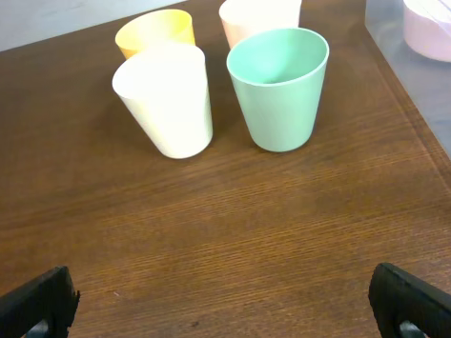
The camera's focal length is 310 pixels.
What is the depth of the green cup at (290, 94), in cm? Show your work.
Actual size ≈ 9.8 cm
Endpoints: (269, 31), (306, 141)
Size in pixels = √((306 - 269)² + (141 - 31)²) = 116 px
Depth = focal length · actual size / size in pixels = 310 · 9.8 / 116 = 26.2 cm
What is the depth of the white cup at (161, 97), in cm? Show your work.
Actual size ≈ 9.7 cm
Endpoints: (156, 47), (168, 156)
Size in pixels = √((168 - 156)² + (156 - 47)²) = 110 px
Depth = focal length · actual size / size in pixels = 310 · 9.7 / 110 = 27.3 cm
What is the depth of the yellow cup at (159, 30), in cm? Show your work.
Actual size ≈ 7.7 cm
Endpoints: (116, 39), (190, 24)
Size in pixels = √((190 - 116)² + (39 - 24)²) = 76 px
Depth = focal length · actual size / size in pixels = 310 · 7.7 / 76 = 31.4 cm
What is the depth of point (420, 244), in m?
0.209
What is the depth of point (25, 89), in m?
0.452
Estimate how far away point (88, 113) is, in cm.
38.1
